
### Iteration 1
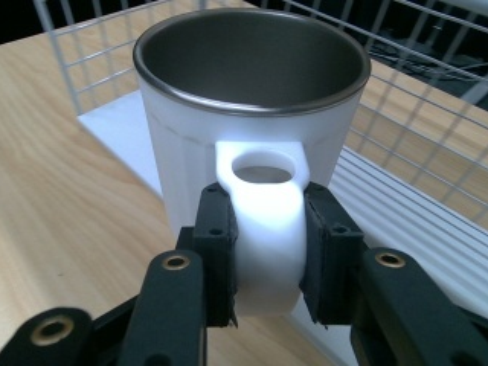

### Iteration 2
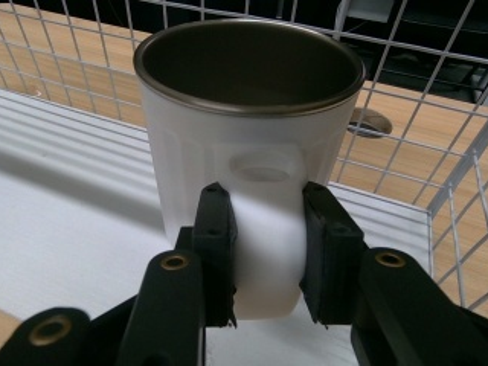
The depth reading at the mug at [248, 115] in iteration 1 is 3.3 inches.
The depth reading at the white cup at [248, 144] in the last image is 3.2 inches.
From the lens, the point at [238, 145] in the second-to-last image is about 3.5 inches away.
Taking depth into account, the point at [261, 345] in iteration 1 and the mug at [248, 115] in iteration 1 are 6.4 inches apart.
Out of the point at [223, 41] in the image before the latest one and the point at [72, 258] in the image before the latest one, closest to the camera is the point at [223, 41] in the image before the latest one.
